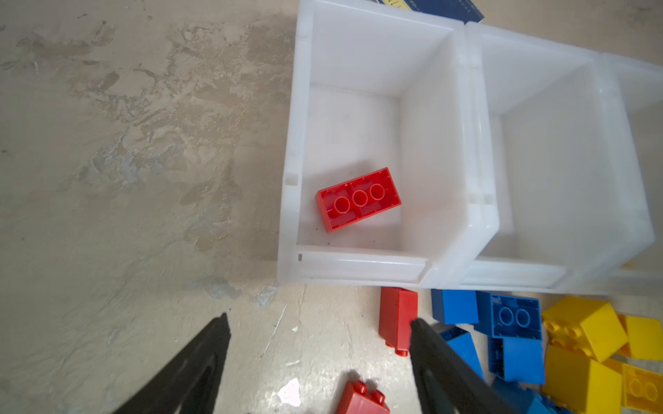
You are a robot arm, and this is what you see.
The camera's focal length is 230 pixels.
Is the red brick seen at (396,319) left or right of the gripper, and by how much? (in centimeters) right by 5.7 cm
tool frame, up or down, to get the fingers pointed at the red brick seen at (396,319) down
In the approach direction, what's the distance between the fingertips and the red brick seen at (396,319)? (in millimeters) 55 mm
